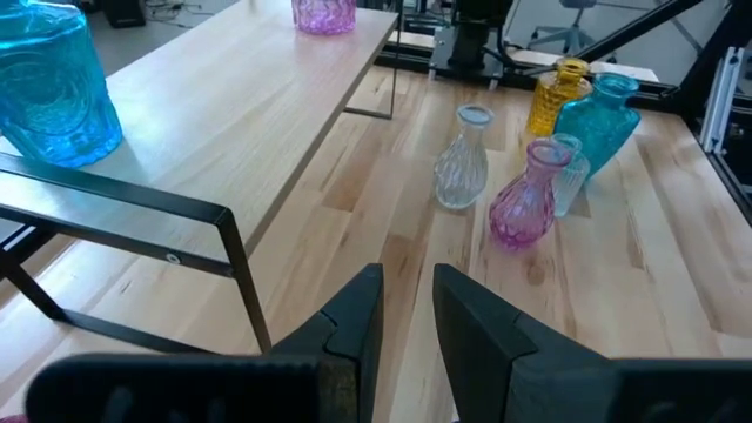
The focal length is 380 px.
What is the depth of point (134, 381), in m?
0.03
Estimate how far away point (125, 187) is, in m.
0.17
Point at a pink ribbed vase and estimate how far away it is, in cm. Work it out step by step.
Pixel: (317, 19)
Edge pixels: (294, 17), (354, 17)
Apparent size = 354 - 294 = 60 px
Physical size ≈ 6.5 cm
Distance = focal length × physical size / apparent size = 380 × 6.5 / 60 = 41.2 cm
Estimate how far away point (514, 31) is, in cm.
316.9
